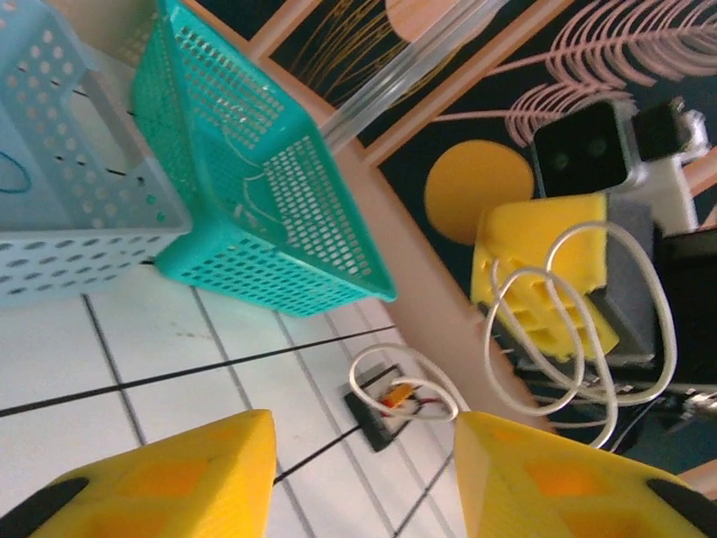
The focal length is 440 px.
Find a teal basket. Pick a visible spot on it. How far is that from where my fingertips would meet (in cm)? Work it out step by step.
Where the fingertips would meet: pixel (363, 432), depth ≈ 9.4 cm
Teal basket: pixel (309, 262), depth ≈ 35.4 cm
Ahead = object depth − fingertip depth = 35.4 − 9.4 = 26.0 cm
Right of the fingertips ≈ -3.9 cm
Down from the fingertips ≈ -4.1 cm
Distance = √(ahead² + right² + down²) = √(26.0² + (-3.9)² + (-4.1)²) = 26.6 cm
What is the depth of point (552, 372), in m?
0.17
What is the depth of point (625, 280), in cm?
14.1
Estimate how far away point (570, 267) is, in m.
0.14
